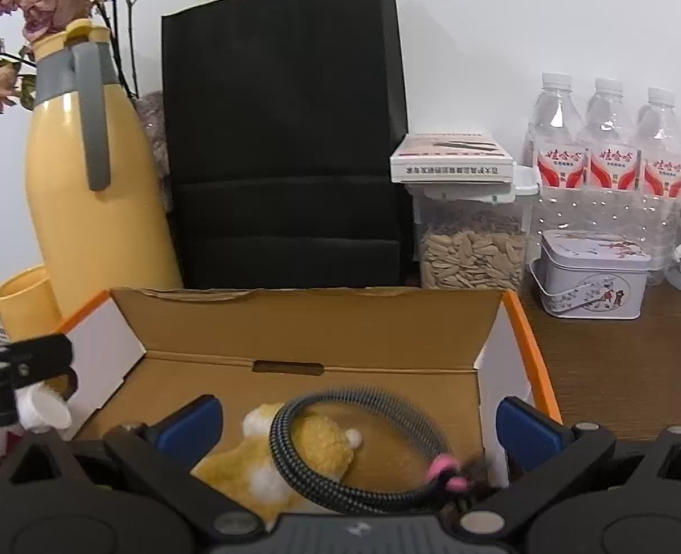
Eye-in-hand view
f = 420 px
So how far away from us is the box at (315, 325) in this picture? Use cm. 30.6
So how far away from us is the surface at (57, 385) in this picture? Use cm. 25.7
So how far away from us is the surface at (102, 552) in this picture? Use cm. 4.2
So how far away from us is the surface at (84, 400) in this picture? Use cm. 27.5
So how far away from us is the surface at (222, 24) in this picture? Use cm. 36.2
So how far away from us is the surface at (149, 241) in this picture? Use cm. 36.7
